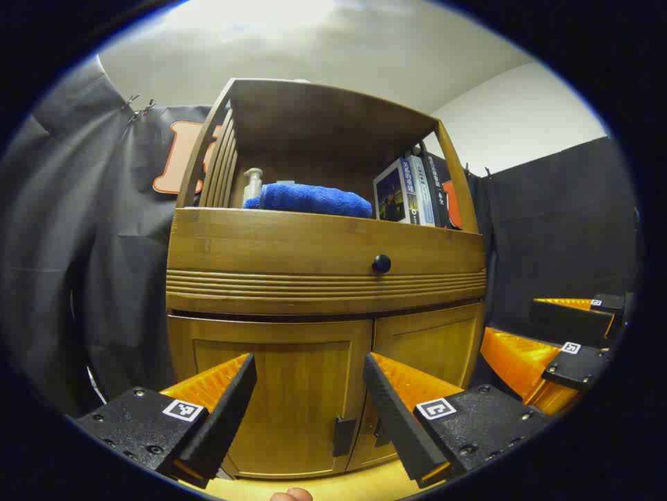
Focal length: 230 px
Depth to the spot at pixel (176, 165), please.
55.4 cm
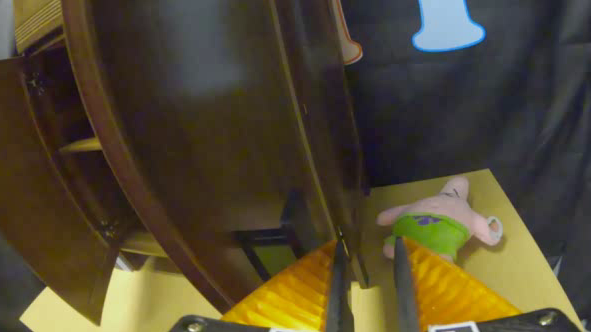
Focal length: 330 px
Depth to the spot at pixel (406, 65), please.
61.7 cm
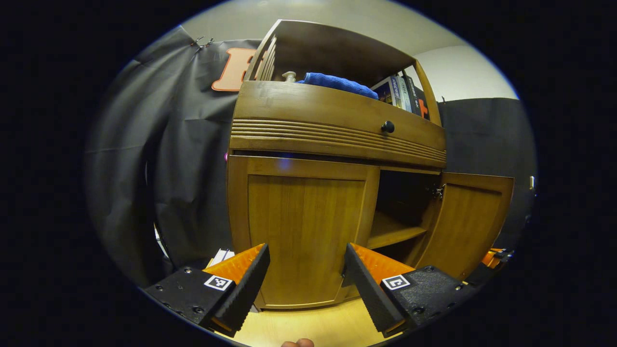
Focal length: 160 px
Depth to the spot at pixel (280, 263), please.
26.4 cm
